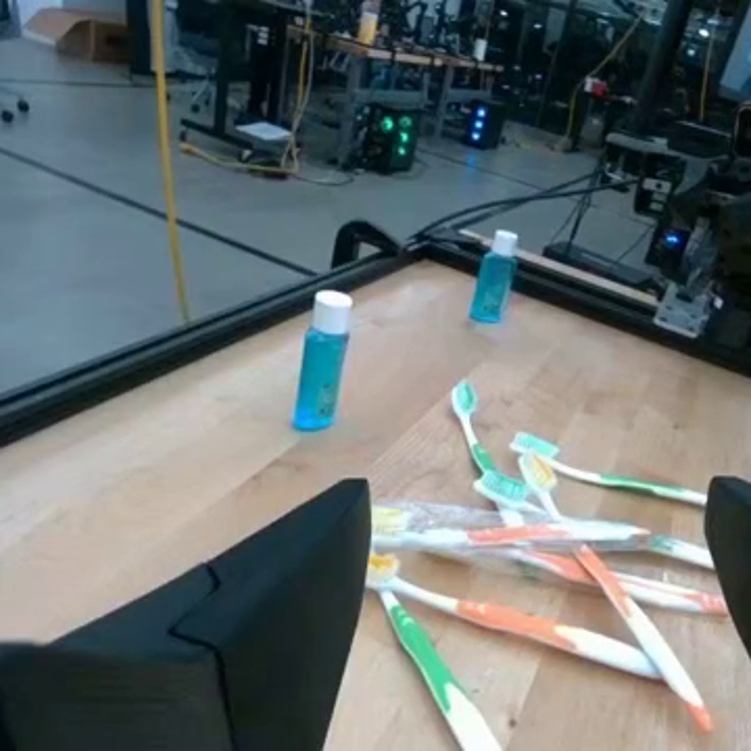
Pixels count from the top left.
To line up on the toothbrush @ [576, 639], the camera view shows the gripper should go down.
Seen from the wrist camera, the toothbrush @ [576, 639] is offset from the fingertips by 4.0 centimeters right.
The forward offset of the toothbrush @ [576, 639] from the gripper's fingertips along the tool axis is 17.0 centimeters.
The left/right displacement of the small blue bottle @ [326, 336] relative to the tool tip is 10.1 centimeters left.
In the gripper's forward direction, the gap from the tips to the small blue bottle @ [326, 336] measures 30.4 centimeters.
